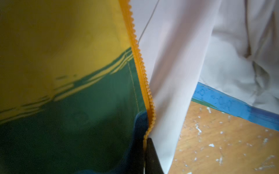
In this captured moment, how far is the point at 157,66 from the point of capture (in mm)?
93

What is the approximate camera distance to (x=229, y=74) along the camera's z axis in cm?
12.4

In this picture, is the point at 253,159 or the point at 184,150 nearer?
the point at 184,150

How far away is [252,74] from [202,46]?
0.093m

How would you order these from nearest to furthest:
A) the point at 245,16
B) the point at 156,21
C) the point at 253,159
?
the point at 156,21
the point at 245,16
the point at 253,159

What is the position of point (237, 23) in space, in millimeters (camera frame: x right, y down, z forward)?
(107, -69, 111)

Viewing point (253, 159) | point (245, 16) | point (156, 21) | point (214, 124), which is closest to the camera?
point (156, 21)

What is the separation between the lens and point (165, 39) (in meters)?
0.089

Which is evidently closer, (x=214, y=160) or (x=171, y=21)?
(x=171, y=21)

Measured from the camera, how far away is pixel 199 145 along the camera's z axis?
5.42 inches

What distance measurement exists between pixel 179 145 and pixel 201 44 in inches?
4.60

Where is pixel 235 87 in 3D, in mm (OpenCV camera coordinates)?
(124, -2, 132)

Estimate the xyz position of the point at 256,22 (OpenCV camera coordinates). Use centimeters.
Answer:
(12.7, -7.0, 11.0)

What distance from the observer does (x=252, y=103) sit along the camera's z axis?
0.147 m

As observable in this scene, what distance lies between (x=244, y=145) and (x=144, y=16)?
0.235 meters

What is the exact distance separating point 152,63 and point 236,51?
0.108 meters

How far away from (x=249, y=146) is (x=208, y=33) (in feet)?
0.641

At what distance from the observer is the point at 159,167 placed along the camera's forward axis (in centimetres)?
6.1

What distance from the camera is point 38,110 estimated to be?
0.268 feet

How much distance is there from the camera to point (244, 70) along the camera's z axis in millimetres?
124

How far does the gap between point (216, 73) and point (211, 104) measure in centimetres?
3.9

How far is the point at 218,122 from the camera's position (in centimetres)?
14.1

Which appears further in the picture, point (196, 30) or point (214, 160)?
point (214, 160)
